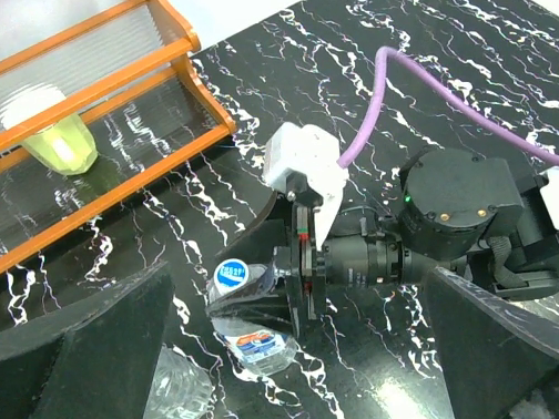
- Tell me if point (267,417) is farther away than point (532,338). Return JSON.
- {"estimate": true}
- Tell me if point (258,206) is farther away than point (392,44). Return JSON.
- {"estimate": false}
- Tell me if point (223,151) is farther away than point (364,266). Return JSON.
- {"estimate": true}
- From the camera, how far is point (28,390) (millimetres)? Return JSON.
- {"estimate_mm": 83}
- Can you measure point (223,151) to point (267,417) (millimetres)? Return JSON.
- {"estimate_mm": 384}
